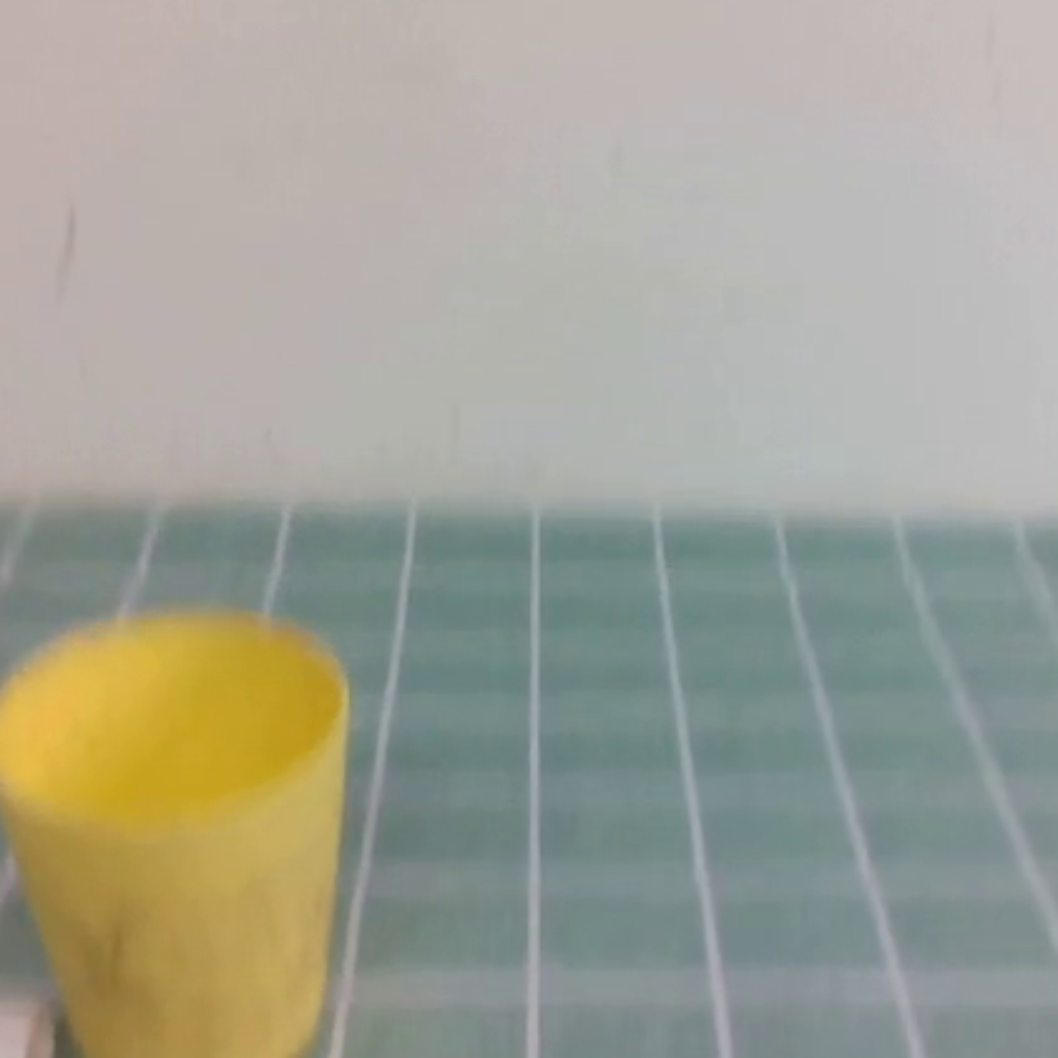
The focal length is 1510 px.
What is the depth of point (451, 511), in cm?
63.2
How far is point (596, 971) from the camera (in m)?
0.411
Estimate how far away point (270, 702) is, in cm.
38.6
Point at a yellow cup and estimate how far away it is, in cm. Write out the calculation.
Pixel: (174, 843)
Edges: (16, 859), (338, 859)
Apparent size = 338 - 16 = 322 px
Physical size ≈ 7.2 cm
Distance from the camera = focal length * physical size / apparent size = 1510 * 7.2 / 322 = 33.8 cm
